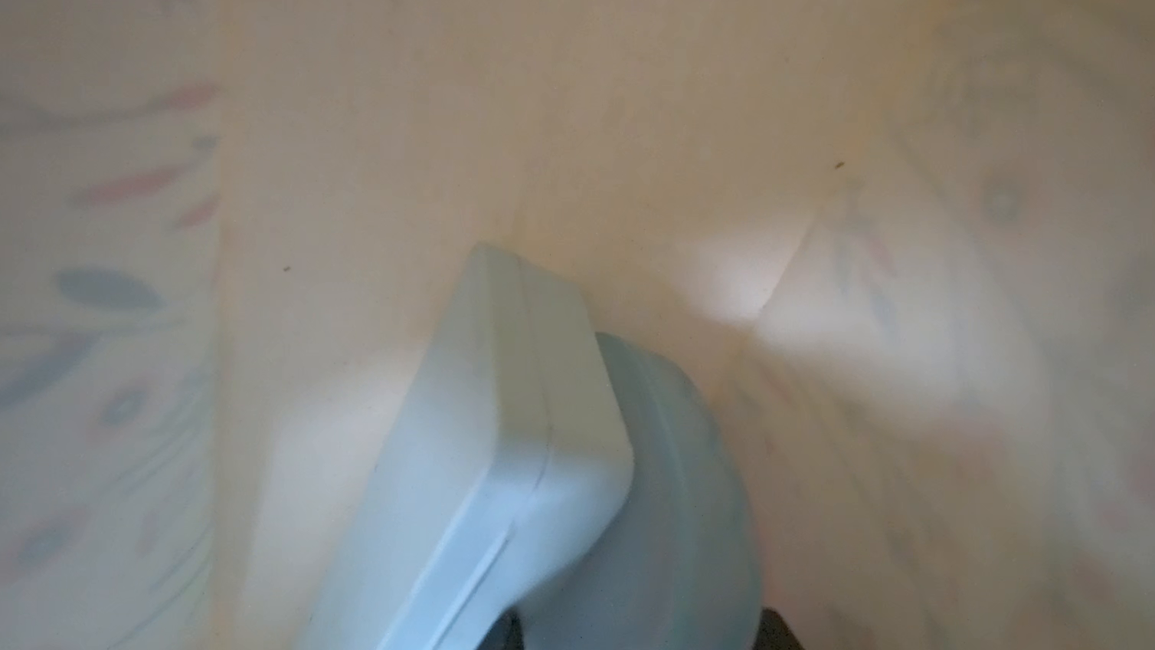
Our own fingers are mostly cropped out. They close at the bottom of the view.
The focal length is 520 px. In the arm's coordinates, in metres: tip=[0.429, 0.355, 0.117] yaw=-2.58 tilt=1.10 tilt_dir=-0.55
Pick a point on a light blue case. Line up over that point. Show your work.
Light blue case: at (472, 526)
Where the gripper would land: (642, 641)
Offset right in the image ≈ -0.006 m
Offset up in the image ≈ 0.015 m
Image right, in the arm's axes = (cos(yaw), sin(yaw)) = (cos(-2.58), sin(-2.58)) = (-0.846, -0.533)
Image up, in the arm's axes = (-sin(yaw), cos(yaw)) = (0.533, -0.846)
Move = offset right × image right + offset up × image up = -0.006 × (-0.846, -0.533) + 0.015 × (0.533, -0.846) = (0.013, -0.009) m
Goal = tip + move = (0.429, 0.355) + (0.013, -0.009) = (0.442, 0.346) m
Length of the move = √(0.013² + (-0.009)²) = 0.016 m
Already lined up (within 0.02 m)? 0.016 < 0.02, so yes
